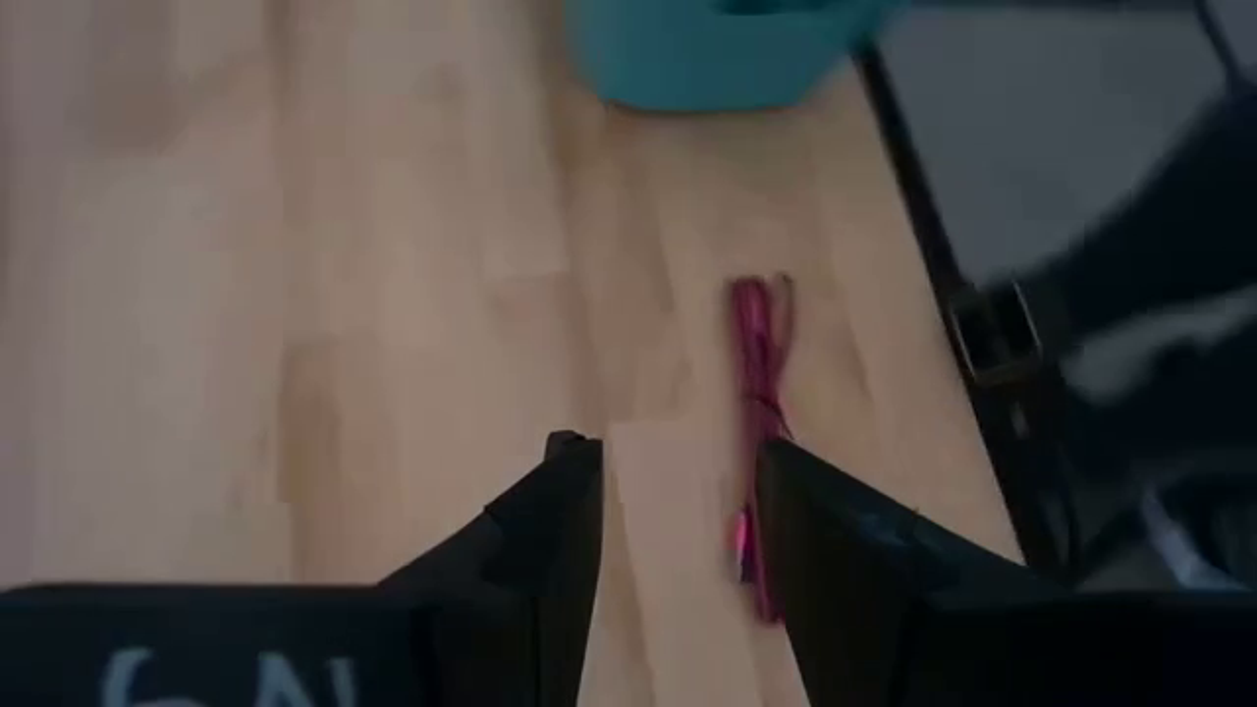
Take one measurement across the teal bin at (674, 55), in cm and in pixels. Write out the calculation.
Real span ≈ 14.3 cm
Edge pixels: (574, 55), (845, 55)
Span in the image = 845 − 574 = 271 px
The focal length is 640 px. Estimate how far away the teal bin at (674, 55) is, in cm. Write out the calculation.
Distance = focal length × real span / span in the image = 640 × 14.3 / 271 = 33.8 cm
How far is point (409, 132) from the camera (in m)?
0.327
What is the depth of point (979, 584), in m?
0.060
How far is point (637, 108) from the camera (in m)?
0.361
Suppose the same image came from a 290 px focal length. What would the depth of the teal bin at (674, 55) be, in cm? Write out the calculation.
Distance = focal length × real span / span in the image = 290 × 14.3 / 271 = 15.3 cm
